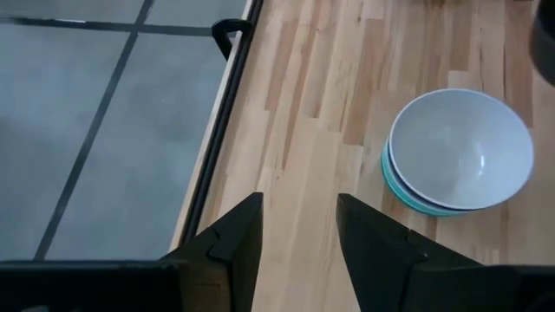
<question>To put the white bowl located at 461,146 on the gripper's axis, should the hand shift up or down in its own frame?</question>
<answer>down</answer>
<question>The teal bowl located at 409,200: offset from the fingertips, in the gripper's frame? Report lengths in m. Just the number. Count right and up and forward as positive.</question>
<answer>(0.166, -0.128, 0.242)</answer>
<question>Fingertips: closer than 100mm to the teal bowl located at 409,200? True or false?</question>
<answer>false</answer>
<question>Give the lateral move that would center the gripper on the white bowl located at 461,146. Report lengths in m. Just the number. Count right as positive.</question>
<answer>0.227</answer>
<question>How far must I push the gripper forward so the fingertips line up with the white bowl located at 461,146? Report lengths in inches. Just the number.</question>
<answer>9.9</answer>
